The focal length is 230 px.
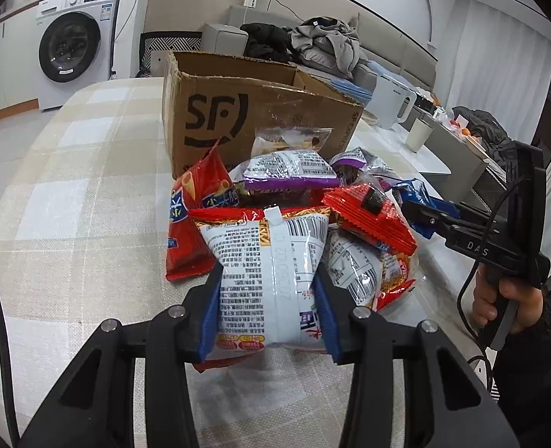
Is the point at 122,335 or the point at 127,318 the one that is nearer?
the point at 122,335

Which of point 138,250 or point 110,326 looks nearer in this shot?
point 110,326

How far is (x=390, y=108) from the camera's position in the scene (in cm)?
107.4

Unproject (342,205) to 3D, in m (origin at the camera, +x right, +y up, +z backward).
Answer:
(0.040, 0.011, -0.138)

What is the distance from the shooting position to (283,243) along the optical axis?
0.12m

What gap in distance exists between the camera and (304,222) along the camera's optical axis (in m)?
0.12

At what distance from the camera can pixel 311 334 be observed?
3.85 inches

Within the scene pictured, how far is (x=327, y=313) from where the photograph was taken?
8.6cm

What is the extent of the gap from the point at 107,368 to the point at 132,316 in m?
0.11

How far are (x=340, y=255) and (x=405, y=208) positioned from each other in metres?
0.10

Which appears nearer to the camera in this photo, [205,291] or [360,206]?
[205,291]

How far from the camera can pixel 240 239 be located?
0.384ft

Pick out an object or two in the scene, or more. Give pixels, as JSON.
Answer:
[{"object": "open brown cardboard box", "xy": [249, 116]}]

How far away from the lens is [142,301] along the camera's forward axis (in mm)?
150

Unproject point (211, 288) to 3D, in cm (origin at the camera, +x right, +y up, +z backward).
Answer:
(-2.7, -2.8, -9.6)

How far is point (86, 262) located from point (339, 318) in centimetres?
19.9

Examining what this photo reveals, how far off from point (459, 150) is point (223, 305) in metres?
1.80

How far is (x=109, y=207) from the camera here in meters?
0.20
